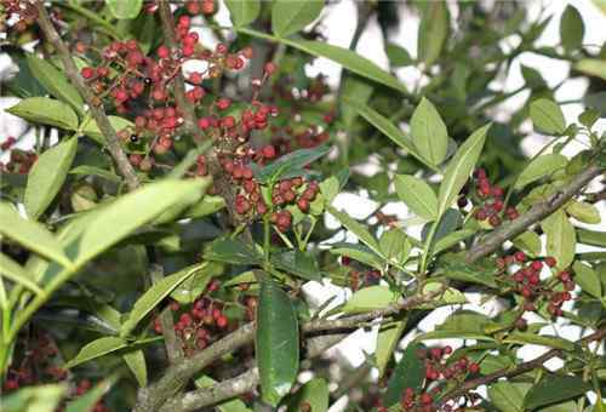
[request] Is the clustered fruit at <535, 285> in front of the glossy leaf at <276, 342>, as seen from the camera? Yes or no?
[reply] no
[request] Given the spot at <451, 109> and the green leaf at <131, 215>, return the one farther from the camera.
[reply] the spot at <451, 109>
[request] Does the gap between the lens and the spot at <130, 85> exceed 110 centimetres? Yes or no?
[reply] no
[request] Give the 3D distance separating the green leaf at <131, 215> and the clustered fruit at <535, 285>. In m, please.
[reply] around 0.352 metres
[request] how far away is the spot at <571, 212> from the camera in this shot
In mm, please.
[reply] around 888 millimetres
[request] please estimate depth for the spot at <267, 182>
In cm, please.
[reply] around 79.4 centimetres
